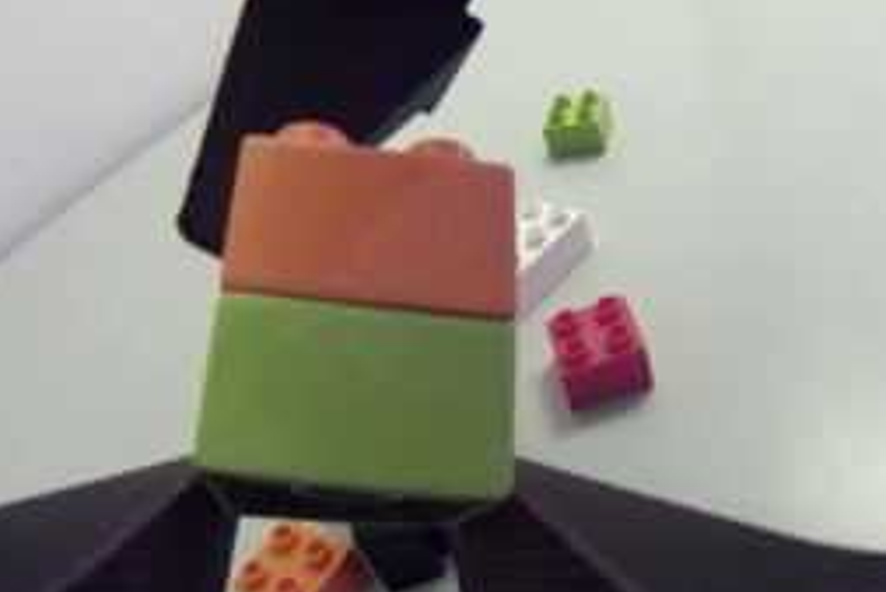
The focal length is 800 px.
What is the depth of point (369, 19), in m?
0.15
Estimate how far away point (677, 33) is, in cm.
47.6
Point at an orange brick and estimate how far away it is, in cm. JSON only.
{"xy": [369, 222], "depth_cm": 8.9}
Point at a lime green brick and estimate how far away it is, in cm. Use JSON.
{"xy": [358, 394], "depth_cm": 8.3}
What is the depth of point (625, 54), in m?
0.48
